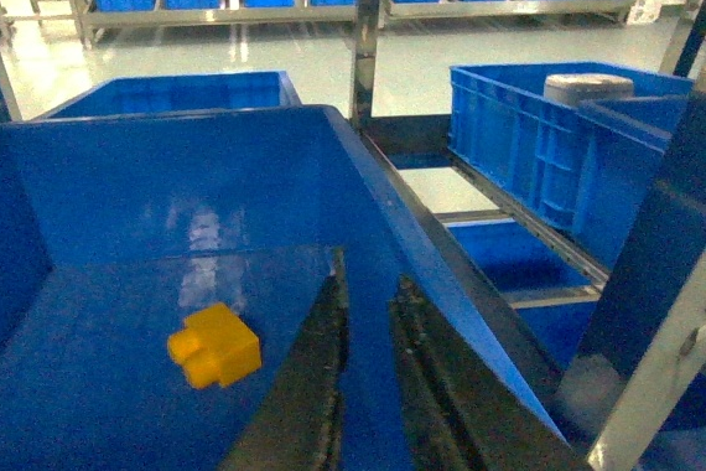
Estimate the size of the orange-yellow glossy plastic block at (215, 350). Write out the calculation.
Physical span ≈ 6.5 cm
Endpoints: (195, 314), (233, 382)
Span in the image = √((233 - 195)² + (382 - 314)²) = 78 px
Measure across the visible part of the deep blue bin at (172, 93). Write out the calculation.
Physical span ≈ 33.2 cm
Endpoints: (71, 99), (292, 87)
Span in the image = √((292 - 71)² + (99 - 87)²) = 221 px
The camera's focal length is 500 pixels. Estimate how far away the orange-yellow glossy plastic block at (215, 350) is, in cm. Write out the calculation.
Depth = focal length × physical span / span in the image = 500 × 6.5 / 78 = 41.7 cm
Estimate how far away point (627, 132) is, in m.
0.488
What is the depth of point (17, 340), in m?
0.449
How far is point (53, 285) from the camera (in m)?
0.518
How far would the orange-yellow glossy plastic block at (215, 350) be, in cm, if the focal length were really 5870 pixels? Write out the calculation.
Depth = focal length × physical span / span in the image = 5870 × 6.5 / 78 = 489.2 cm
